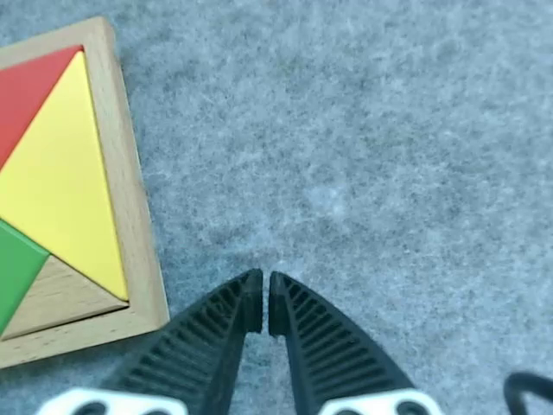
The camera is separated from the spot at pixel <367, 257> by 136mm.
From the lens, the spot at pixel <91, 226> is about 138mm away.
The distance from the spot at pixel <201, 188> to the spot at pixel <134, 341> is 60mm.
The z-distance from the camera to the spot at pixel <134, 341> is 140mm.
